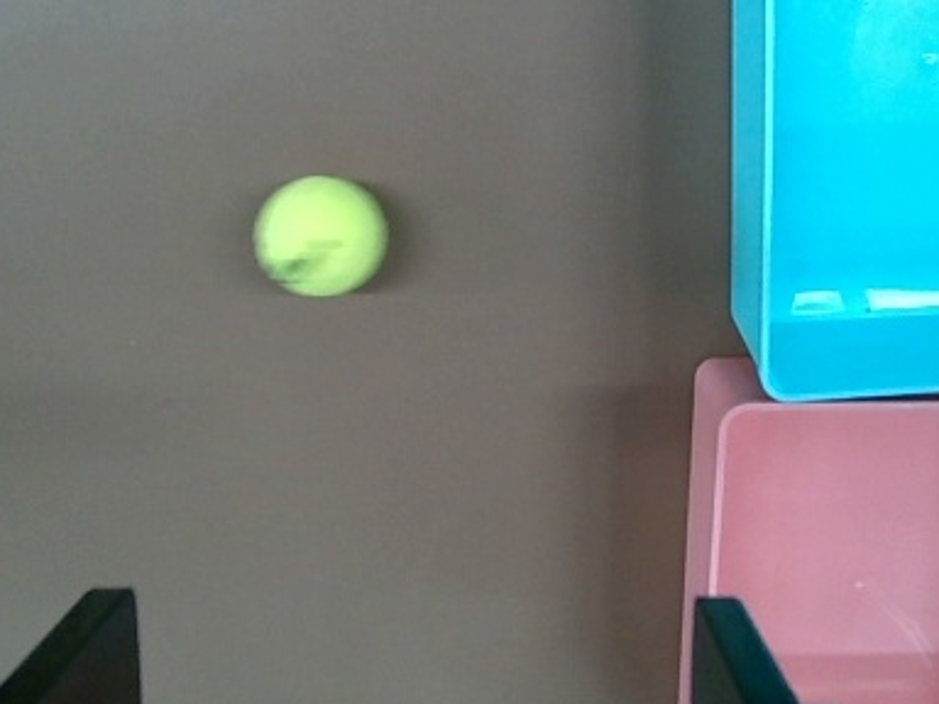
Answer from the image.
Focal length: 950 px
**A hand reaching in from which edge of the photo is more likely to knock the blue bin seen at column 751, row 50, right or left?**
right

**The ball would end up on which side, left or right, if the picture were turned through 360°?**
left

